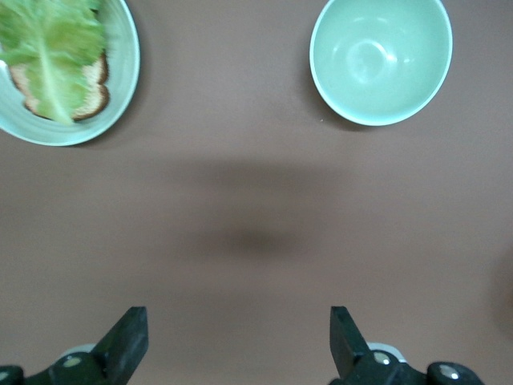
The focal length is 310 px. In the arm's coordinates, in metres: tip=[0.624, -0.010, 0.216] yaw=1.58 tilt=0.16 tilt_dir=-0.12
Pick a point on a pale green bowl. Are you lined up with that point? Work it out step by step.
Pale green bowl: pixel (381, 52)
Spot straight below the gripper: (254, 202)
Error right in the image ≈ 0.139 m
Error up in the image ≈ 0.166 m
Image right, in the arm's axes = (cos(yaw), sin(yaw)) = (cos(1.58), sin(1.58)) = (-0.009, 1.000)
Image up, in the arm's axes = (-sin(yaw), cos(yaw)) = (-1.000, -0.009)
Move = error right * image right + error up * image up = 0.139 * (-0.009, 1.000) + 0.166 * (-1.000, -0.009) = (-0.167, 0.138) m
New position = tip + move = (0.624, -0.010) + (-0.167, 0.138) = (0.457, 0.128) m
Distance to move = sqrt((-0.167)^2 + 0.138^2) = 0.217 m
Lined up (within 0.02 m)? 0.217 >= 0.02, so no
